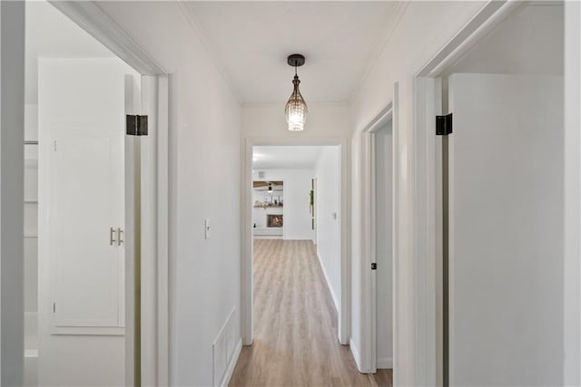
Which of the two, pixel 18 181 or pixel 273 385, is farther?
pixel 273 385

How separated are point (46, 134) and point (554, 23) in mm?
2751

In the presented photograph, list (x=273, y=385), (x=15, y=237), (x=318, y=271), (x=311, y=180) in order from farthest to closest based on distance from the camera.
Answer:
1. (x=311, y=180)
2. (x=318, y=271)
3. (x=273, y=385)
4. (x=15, y=237)

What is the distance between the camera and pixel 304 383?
235cm

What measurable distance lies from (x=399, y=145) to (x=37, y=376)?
2.75 m

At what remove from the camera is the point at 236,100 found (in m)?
2.73

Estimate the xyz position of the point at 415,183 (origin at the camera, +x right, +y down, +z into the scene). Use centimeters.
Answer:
(56, -4, 132)

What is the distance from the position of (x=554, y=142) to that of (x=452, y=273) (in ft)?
2.15

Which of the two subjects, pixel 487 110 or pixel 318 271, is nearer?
pixel 487 110

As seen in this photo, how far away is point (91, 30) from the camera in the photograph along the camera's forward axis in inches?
35.5

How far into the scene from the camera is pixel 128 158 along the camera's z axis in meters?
1.27

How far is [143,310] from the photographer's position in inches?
50.7

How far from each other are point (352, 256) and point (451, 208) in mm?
1744

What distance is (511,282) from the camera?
1156mm

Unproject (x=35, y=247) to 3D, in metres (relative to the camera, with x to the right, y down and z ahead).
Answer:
(-2.13, 0.45, 2.45)

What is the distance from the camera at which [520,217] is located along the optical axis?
115 centimetres

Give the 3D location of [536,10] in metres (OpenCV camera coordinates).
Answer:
(0.99, -0.74, 1.18)

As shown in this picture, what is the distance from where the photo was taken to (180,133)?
139cm

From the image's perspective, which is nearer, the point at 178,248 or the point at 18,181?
the point at 18,181

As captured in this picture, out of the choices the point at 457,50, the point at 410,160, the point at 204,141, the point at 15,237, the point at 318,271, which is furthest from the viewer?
the point at 318,271

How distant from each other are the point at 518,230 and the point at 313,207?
322 inches

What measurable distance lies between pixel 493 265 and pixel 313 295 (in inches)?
139

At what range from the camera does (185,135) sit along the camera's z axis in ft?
4.80
